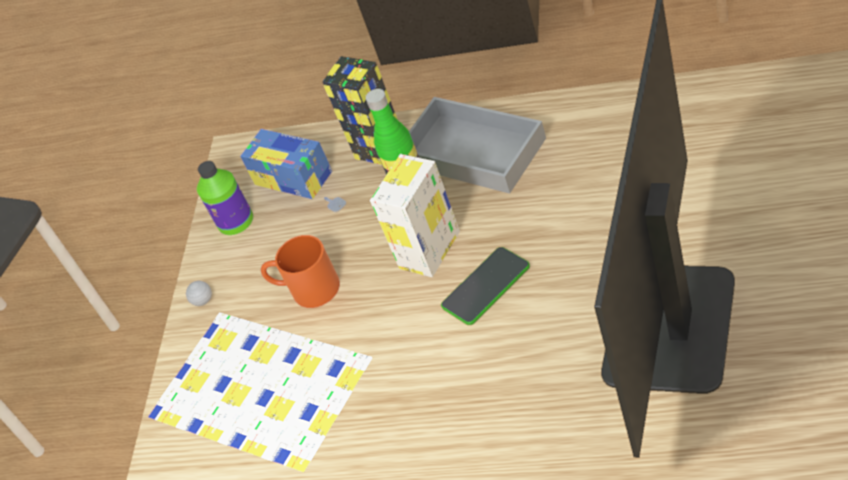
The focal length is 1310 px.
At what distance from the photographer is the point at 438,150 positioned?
2.23 meters

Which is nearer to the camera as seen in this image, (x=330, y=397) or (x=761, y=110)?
(x=330, y=397)

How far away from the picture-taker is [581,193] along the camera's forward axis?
2088 mm

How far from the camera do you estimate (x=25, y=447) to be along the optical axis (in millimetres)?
3177

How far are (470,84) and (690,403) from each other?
1960 mm

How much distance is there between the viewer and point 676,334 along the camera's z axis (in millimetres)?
1837

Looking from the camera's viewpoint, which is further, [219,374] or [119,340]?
[119,340]

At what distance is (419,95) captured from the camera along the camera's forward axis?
143.46 inches

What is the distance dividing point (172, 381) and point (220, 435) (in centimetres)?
14.8

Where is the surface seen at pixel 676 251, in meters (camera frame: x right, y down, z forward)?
(0.336, 0.015, 1.736)

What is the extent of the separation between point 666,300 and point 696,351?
100 millimetres

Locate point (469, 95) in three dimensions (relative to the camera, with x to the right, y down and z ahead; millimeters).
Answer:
(125, -397, 3591)

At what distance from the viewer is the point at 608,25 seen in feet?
11.91

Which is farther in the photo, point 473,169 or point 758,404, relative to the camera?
point 473,169

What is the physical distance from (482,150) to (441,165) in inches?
3.25

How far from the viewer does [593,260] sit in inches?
78.46

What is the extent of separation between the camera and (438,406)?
1.89 meters

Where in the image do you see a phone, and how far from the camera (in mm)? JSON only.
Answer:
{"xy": [485, 285], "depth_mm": 2005}
